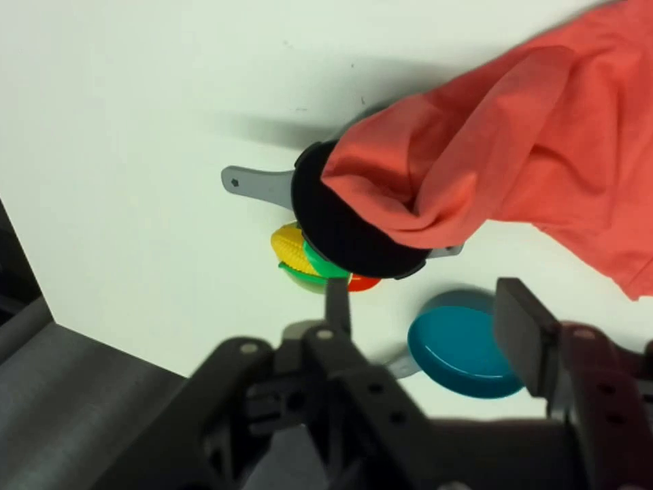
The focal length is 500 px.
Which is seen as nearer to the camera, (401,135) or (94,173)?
(401,135)

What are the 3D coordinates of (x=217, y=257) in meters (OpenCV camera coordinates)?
(-0.129, 0.015, 0.588)

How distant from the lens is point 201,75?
0.449 m

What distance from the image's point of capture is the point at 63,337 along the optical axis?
104.5 centimetres

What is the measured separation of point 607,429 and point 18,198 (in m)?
0.789

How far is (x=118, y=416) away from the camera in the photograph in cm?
98.3

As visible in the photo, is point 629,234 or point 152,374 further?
point 152,374

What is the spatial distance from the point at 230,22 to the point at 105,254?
41.0 centimetres

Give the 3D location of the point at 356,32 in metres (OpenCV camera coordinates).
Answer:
(0.022, -0.157, 0.370)

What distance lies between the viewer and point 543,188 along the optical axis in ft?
1.141

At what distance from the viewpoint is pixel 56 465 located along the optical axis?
898 millimetres

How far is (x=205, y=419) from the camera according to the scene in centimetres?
9.4

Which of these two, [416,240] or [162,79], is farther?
[162,79]

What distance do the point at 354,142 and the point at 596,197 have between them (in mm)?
165

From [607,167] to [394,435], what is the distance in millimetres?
305

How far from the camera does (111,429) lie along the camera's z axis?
3.165ft

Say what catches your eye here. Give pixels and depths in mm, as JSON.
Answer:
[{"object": "shirt", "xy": [608, 156], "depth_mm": 321}]

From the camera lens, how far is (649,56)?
294 mm
